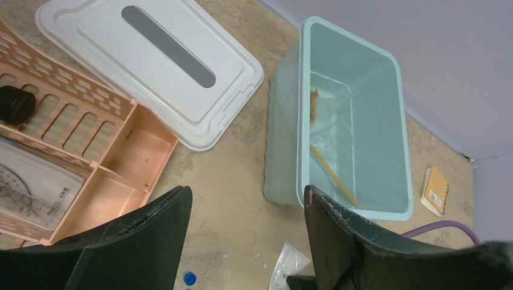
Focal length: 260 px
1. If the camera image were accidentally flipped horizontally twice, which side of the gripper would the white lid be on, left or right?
left
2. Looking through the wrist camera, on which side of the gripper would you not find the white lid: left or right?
right
